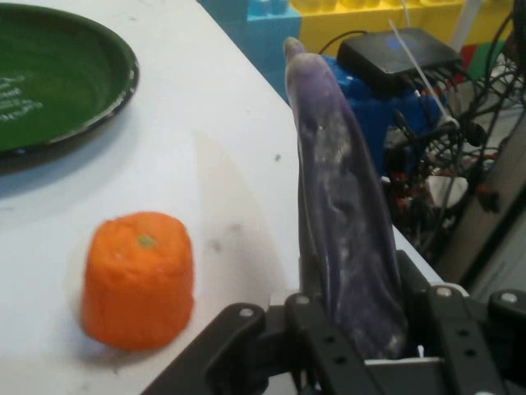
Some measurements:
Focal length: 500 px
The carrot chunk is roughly 2.1 in across.
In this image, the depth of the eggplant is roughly 6.7 in.
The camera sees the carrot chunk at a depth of 9.0 in.
